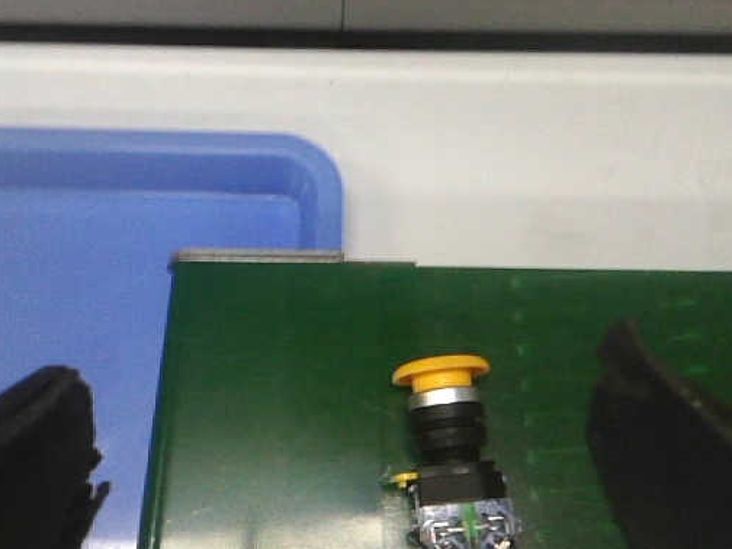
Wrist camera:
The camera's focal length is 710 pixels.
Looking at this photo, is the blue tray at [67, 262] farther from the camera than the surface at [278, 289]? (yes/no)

Yes.

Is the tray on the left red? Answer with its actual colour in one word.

Blue

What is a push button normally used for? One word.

Switching

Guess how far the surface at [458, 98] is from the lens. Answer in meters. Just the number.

0.435

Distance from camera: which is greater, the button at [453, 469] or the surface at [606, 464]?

button at [453, 469]

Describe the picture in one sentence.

A push-button switch with a yellow cap lies on a green surface beside a blue tray, with dark gripper fingers at the left and right edges.

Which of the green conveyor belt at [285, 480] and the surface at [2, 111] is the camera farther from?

surface at [2, 111]

